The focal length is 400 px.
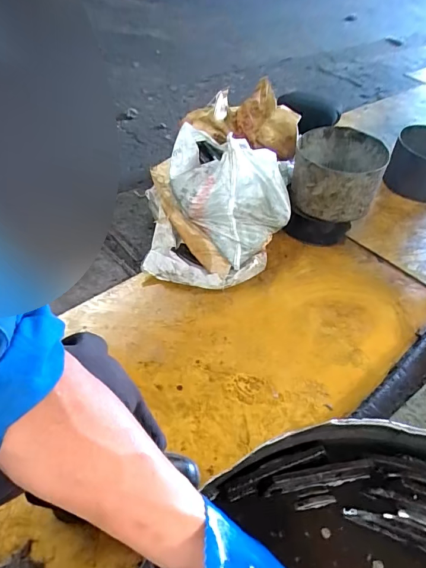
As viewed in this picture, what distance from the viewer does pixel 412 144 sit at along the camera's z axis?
1460 mm

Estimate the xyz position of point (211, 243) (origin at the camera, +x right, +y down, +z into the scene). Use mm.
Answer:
(-5, -123, 1210)

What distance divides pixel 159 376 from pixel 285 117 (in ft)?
2.88

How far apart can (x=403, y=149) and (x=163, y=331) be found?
109.8 centimetres

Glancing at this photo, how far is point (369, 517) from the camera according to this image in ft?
1.50

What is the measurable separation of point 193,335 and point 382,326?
0.54 metres

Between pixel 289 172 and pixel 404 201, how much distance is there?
48.8 centimetres

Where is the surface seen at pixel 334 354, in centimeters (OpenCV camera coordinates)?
(32.5, 18.7, 105.2)

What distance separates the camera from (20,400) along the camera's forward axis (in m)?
0.27

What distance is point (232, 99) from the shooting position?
1983mm

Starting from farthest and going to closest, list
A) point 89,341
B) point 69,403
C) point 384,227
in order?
point 384,227 → point 89,341 → point 69,403

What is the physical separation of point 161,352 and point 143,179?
30.20 inches

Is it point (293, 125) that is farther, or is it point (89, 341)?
point (293, 125)

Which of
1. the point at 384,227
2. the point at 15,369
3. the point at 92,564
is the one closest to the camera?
the point at 15,369

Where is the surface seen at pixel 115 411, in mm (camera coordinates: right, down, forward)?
(-82, 107, 333)

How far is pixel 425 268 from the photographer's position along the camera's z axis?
126.7 cm

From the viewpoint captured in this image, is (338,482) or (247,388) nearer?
(338,482)

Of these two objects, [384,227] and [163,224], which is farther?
[384,227]

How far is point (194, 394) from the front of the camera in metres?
0.95

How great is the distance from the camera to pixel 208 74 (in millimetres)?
2043

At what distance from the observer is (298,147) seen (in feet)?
4.34

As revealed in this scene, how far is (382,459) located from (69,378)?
40.0 centimetres

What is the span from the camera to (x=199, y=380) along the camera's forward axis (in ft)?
3.24
